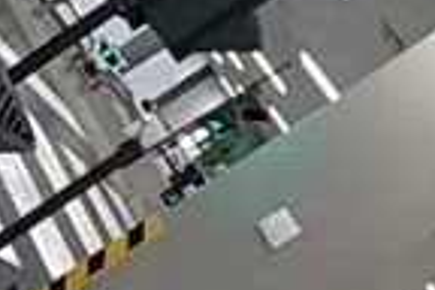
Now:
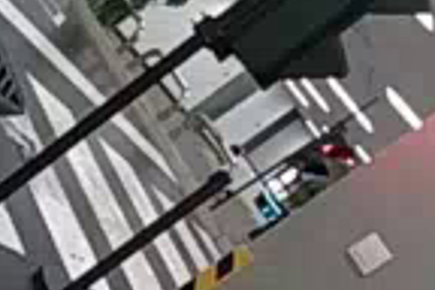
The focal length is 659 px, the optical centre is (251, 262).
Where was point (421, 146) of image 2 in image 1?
[330, 128]
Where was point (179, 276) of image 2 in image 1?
[90, 240]
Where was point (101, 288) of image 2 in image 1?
[7, 255]
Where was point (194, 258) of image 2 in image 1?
[105, 221]
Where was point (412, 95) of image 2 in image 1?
[327, 64]
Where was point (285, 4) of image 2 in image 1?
out of view
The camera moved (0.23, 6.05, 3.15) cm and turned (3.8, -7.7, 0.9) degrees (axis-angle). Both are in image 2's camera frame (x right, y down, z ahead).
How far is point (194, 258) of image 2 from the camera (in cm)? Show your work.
Same point in image 1: (105, 221)
Lens distortion: small
Without the rotation = (105, 221) rotated by (-3.8, 7.7, -0.9) degrees = (196, 267)
Disparity in y = 267 - 258 = 9 px, too small to triangulate
Depth: about 602.6 cm
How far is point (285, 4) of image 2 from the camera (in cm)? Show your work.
Same point in image 1: out of view, so can't triangulate
Depth: about 209.3 cm
